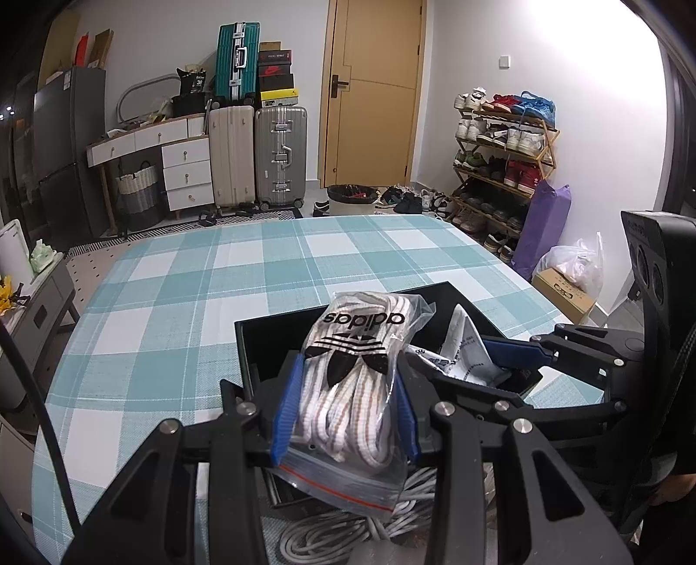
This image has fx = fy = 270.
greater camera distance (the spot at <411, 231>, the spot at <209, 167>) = spot at <209, 167>
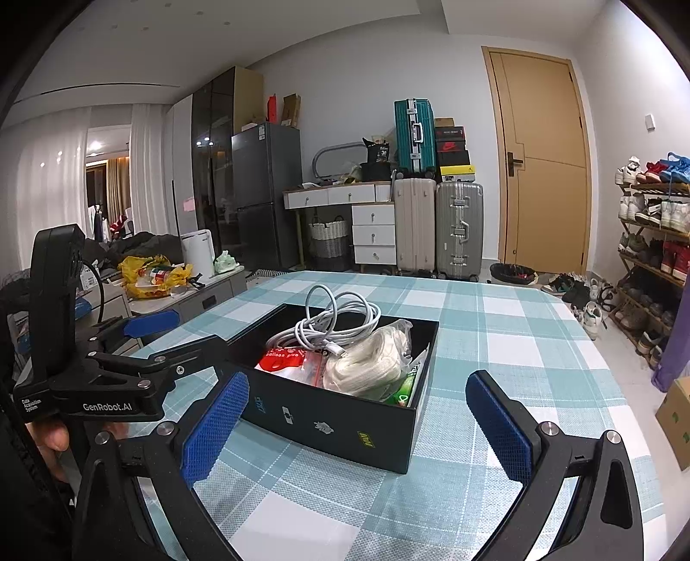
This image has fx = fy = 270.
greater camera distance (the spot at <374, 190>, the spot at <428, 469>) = spot at <374, 190>
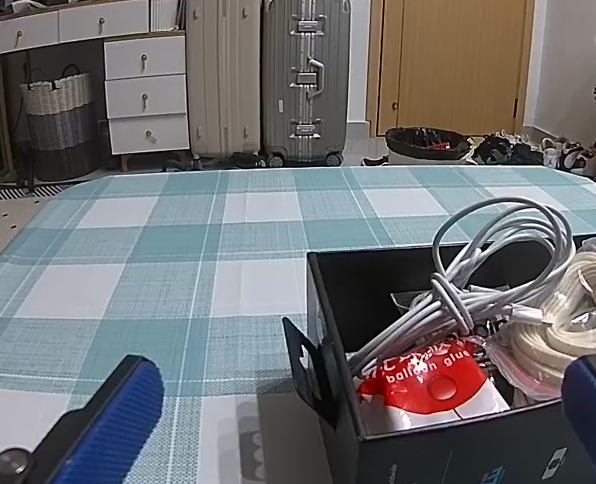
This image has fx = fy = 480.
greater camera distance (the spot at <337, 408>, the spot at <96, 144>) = spot at <96, 144>
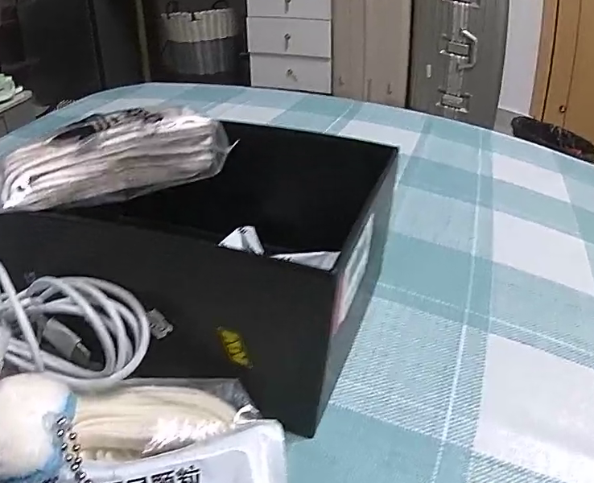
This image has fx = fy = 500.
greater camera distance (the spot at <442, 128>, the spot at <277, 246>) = spot at <442, 128>
